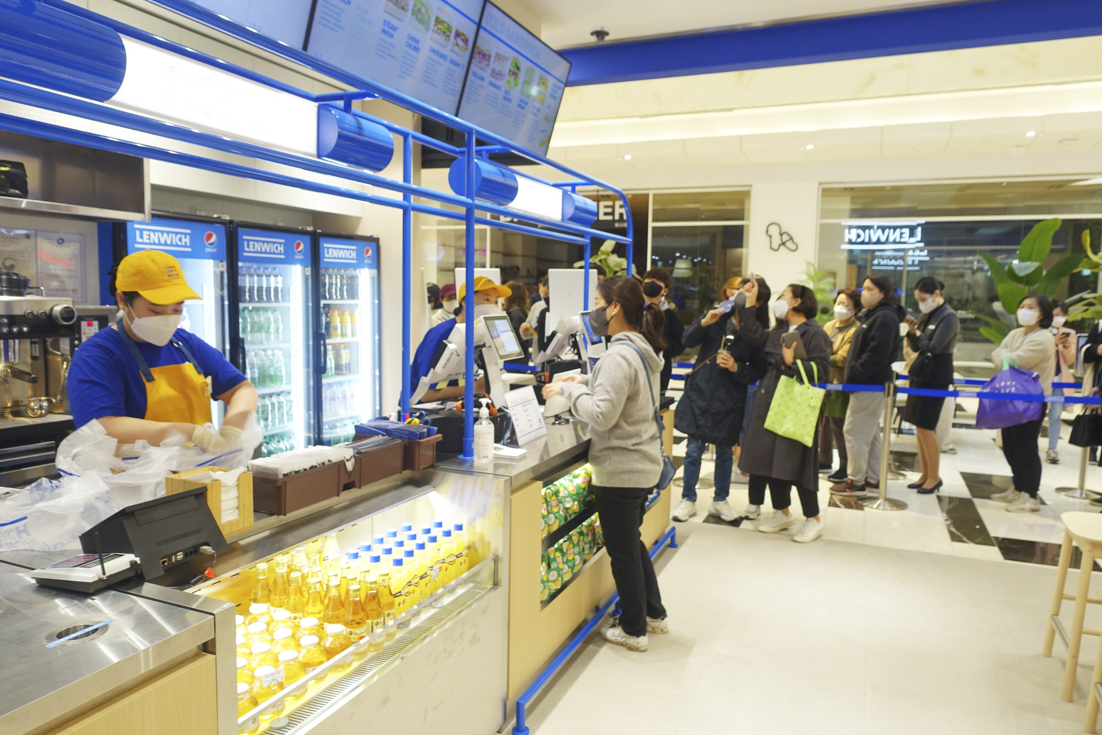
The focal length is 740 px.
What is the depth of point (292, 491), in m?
2.13
